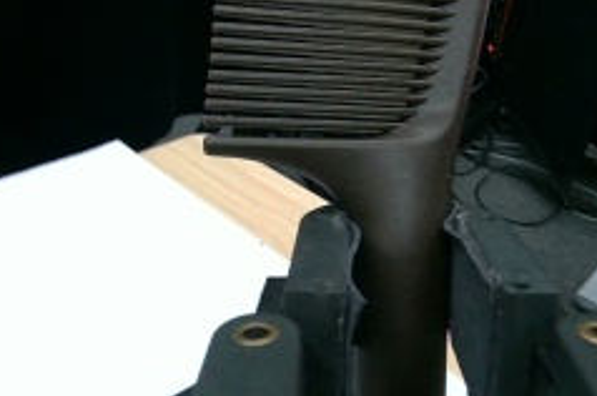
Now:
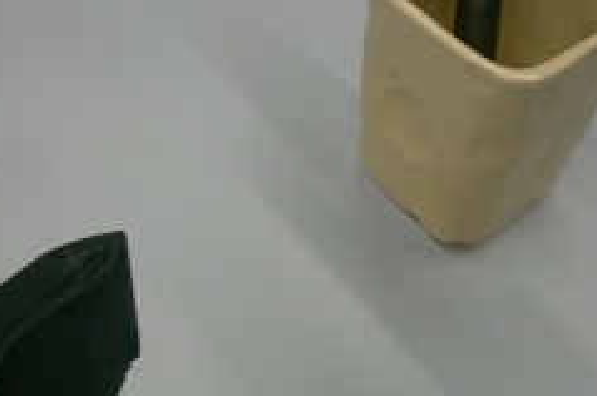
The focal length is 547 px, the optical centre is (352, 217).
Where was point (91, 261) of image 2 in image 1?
on the gripper
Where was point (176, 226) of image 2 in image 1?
out of view
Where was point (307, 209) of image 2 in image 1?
out of view
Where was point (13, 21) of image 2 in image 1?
out of view
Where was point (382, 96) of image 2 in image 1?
out of view
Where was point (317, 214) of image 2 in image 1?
out of view
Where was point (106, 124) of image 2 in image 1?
out of view
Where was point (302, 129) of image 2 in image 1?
out of view
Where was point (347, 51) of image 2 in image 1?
out of view
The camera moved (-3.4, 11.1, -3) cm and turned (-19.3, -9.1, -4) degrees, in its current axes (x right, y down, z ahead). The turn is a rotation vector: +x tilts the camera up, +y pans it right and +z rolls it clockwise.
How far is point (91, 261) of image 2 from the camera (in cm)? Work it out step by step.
Match in image 1: it moves with the camera, so can't triangulate
Depth by eye ≈ 7.7 cm
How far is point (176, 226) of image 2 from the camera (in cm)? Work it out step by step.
Match in image 1: out of view, so can't triangulate
Depth by eye ≈ 26.3 cm
